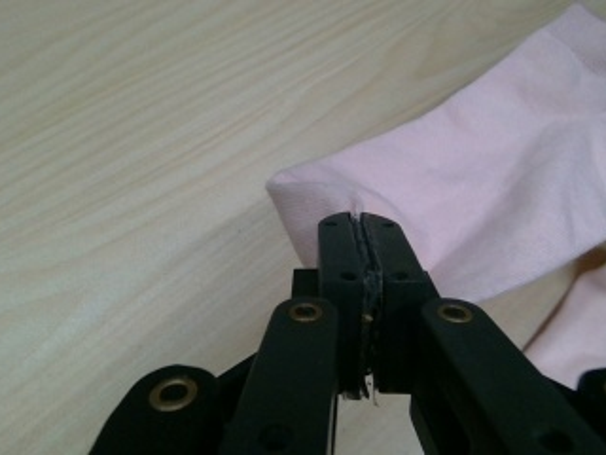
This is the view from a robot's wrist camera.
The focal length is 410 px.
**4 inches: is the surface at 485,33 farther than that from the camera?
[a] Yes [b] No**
a

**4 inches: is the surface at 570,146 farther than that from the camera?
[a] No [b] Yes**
b

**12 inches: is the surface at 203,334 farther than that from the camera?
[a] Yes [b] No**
b

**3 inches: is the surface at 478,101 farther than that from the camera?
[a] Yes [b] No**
a

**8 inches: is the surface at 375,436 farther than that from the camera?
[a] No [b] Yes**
a

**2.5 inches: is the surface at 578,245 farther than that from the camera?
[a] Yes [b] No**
a

